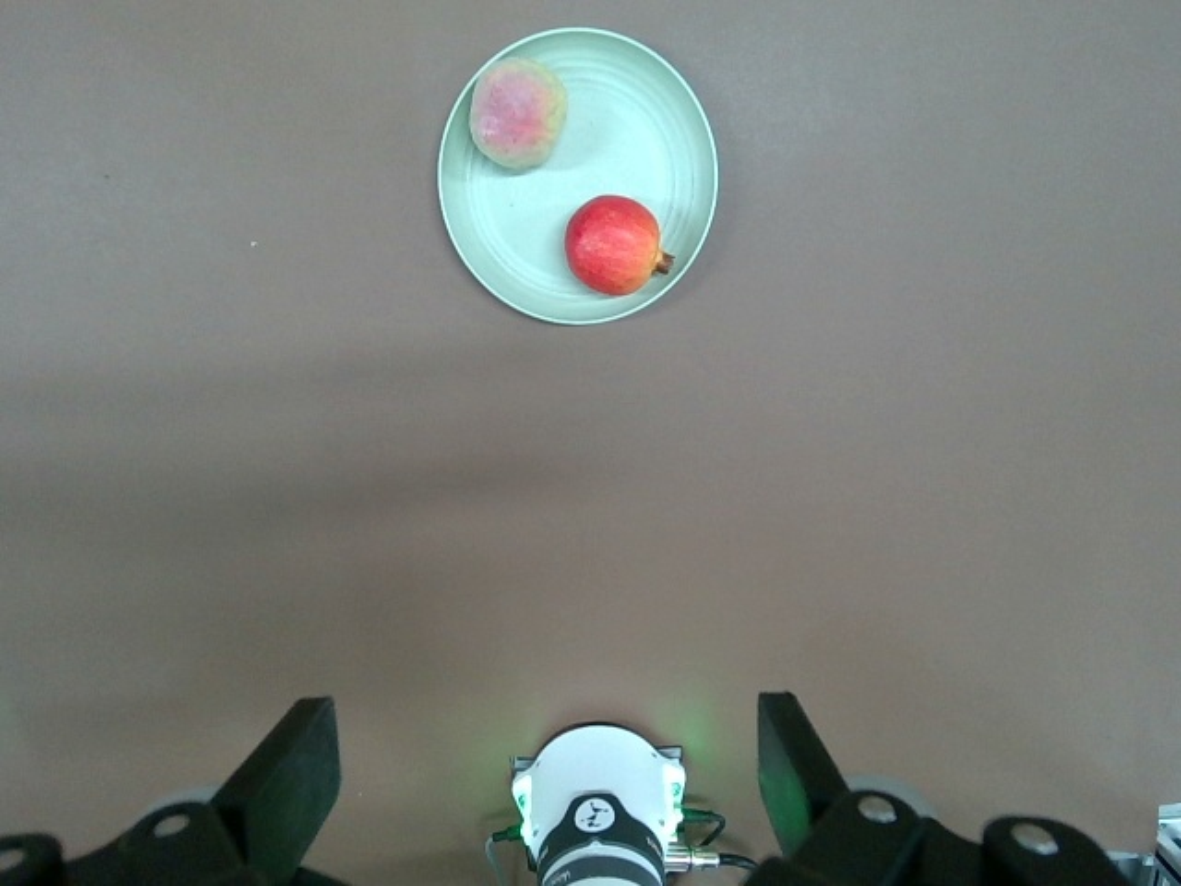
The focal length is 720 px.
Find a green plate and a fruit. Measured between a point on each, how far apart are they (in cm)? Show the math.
Green plate: at (637, 139), depth ~ 57.5 cm
Fruit: at (613, 235), depth ~ 53.5 cm
Offset in the image plane ~ 9.2 cm
Depth offset = 57.5 - 53.5 = 4.0 cm
Total distance = sqrt(offset in the image plane**2 + depth offset**2) = sqrt(9.2**2 + 4.0**2) = 10.0 cm
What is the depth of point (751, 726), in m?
0.76
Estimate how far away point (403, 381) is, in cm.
64.1
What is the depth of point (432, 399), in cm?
64.7
